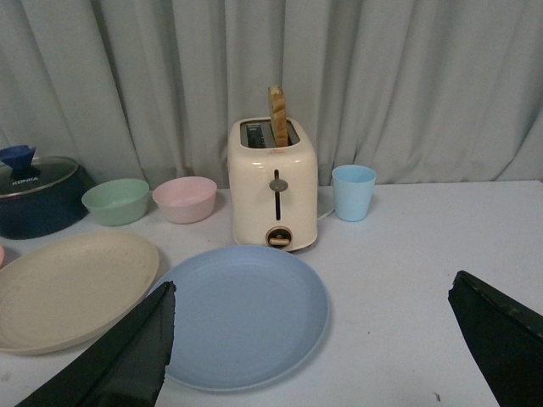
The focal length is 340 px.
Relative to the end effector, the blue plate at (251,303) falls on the left.
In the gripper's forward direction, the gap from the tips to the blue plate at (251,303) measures 0.245 metres.
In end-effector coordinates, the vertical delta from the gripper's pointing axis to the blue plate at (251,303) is 0.260 metres down.
